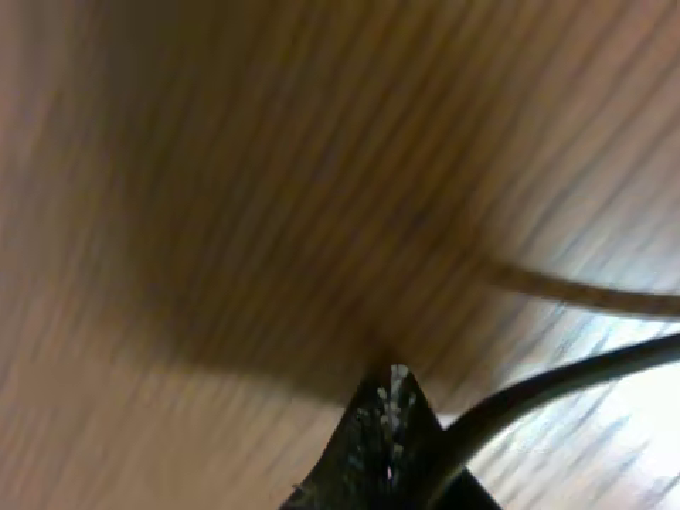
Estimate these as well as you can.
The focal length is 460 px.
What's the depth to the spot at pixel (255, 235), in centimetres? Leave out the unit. 9.4
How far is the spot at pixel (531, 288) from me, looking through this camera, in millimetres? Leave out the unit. 85
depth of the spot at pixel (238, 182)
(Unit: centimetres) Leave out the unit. 9.1
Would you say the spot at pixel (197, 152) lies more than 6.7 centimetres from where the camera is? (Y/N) Y
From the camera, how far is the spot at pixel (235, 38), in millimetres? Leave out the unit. 83
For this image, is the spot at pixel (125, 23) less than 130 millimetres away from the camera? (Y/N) Y
